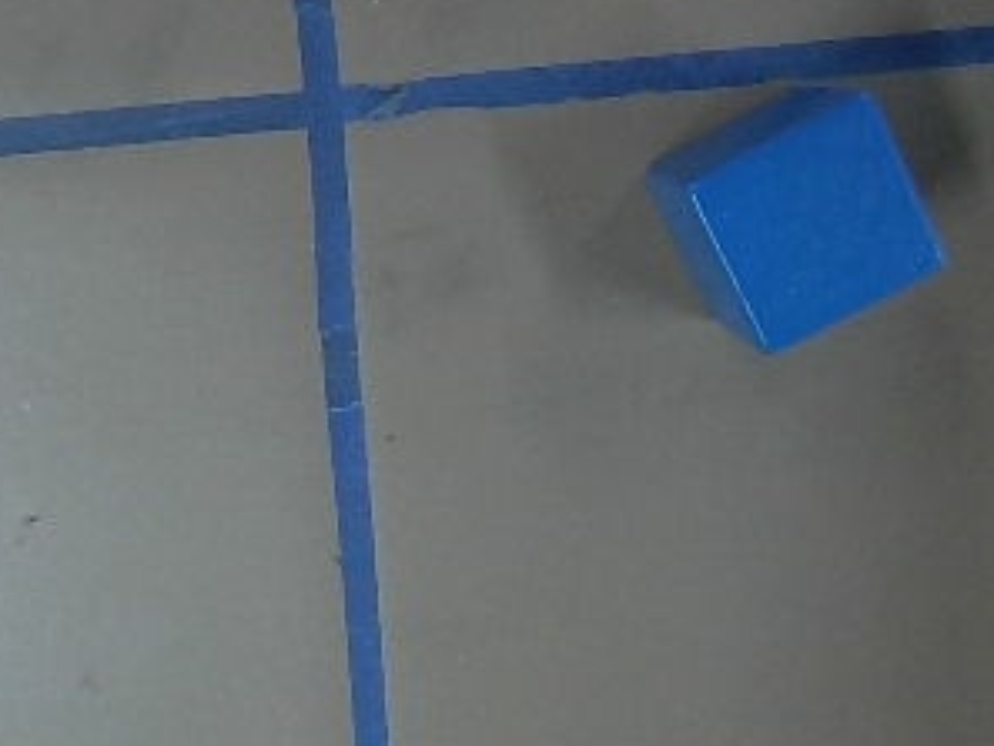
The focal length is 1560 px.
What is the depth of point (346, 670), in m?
0.457
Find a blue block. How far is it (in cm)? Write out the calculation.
Pixel: (794, 215)
Edges: (690, 270), (902, 164)
Span in pixels = √((902 − 690)² + (270 − 164)²) = 237 px
Actual span ≈ 5.8 cm
Distance from the camera = focal length × actual span / span in pixels = 1560 × 5.8 / 237 = 38.2 cm
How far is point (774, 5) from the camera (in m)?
0.411
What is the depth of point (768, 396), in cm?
43.6
